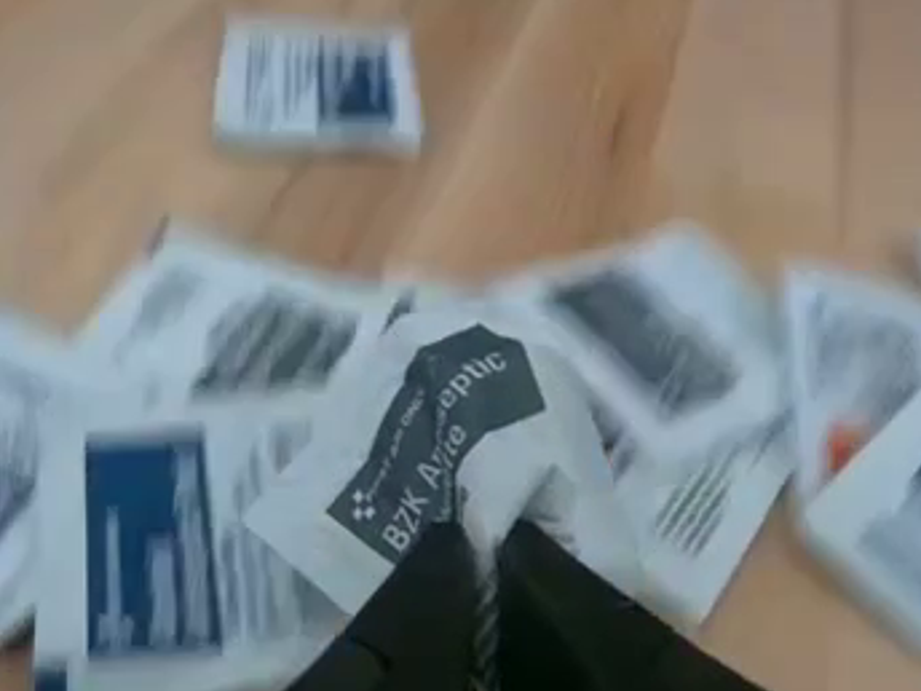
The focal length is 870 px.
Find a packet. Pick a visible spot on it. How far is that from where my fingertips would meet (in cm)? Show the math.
Where the fingertips would meet: at (485, 570), depth ~ 11.0 cm
Packet: at (319, 79), depth ~ 21.3 cm
Ahead = object depth - fingertip depth = 21.3 - 11.0 = 10.3 cm
Right of the fingertips ~ -3.1 cm
Down from the fingertips ~ -10.3 cm
Distance = sqrt(ahead**2 + right**2 + down**2) = sqrt(10.3**2 + (-3.1)**2 + (-10.3)**2) = 14.9 cm
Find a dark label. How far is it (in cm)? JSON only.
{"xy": [384, 515], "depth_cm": 12.7}
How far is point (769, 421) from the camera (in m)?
0.151
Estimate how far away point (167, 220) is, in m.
0.178
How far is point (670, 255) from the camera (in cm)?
17.8
